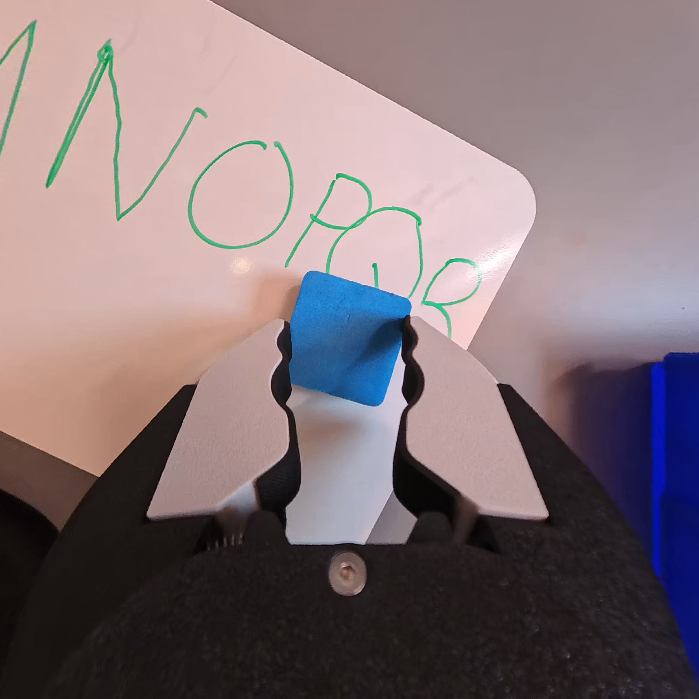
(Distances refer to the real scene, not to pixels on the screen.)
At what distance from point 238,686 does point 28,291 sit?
0.197m

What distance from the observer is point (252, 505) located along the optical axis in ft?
0.219

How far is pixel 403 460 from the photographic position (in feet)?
0.238

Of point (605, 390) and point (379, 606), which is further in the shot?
point (605, 390)

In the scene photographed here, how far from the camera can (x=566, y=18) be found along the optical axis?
0.159 metres

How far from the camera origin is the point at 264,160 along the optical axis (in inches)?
6.22

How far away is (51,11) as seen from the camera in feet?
0.494

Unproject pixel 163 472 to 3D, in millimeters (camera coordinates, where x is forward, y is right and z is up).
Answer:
(69, -39, -26)

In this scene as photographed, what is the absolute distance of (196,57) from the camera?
15.4 centimetres

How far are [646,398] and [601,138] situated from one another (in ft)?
0.439

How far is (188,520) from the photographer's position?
0.061 m

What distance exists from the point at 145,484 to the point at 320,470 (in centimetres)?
11.0

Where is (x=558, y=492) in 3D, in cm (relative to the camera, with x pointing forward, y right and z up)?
(6.6, 4.1, -2.8)

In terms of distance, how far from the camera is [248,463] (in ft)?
0.232

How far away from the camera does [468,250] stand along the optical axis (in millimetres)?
164

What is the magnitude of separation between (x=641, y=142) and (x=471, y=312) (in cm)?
12.0

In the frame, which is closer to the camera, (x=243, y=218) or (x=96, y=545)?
(x=96, y=545)

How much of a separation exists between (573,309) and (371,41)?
16.6 centimetres

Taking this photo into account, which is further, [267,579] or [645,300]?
[645,300]

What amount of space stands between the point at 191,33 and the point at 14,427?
210mm

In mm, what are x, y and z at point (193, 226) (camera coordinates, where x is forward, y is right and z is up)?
(159, -77, 61)
